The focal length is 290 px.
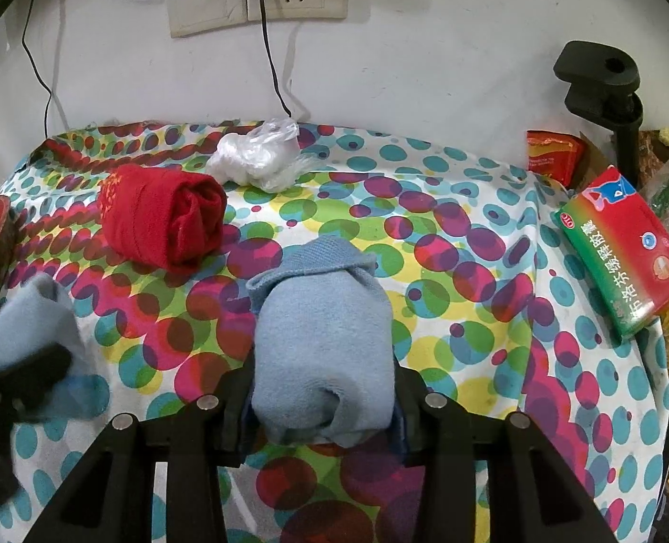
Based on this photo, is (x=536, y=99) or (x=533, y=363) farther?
(x=536, y=99)

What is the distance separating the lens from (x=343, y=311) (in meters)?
0.093

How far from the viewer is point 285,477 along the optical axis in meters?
0.093

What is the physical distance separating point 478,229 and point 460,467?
6.54 inches

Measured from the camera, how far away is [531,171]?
0.246 meters

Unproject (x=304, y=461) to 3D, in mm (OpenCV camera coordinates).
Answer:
(-11, 75, 98)

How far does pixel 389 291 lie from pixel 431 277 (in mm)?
27

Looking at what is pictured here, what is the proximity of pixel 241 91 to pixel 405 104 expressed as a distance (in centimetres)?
15.9

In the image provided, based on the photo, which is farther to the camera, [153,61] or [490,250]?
[153,61]

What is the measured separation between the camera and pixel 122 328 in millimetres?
129

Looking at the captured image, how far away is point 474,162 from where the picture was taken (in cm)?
24.4

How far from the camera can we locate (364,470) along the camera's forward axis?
96 mm

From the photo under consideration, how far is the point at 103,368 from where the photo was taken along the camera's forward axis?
113 millimetres

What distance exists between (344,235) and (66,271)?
20.9 cm

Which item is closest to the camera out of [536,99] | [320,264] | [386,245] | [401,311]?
[320,264]

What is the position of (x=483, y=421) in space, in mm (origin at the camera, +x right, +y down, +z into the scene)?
(45, 44, 71)

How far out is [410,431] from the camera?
0.069 m

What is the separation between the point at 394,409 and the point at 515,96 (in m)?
0.283

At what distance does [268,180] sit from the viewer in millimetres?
193

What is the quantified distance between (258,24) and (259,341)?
0.262 meters

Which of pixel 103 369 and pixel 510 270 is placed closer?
pixel 103 369

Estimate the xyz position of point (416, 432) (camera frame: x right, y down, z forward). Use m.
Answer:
(0.023, 0.043, 0.069)

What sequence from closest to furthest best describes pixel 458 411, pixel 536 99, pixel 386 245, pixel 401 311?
pixel 458 411, pixel 401 311, pixel 386 245, pixel 536 99
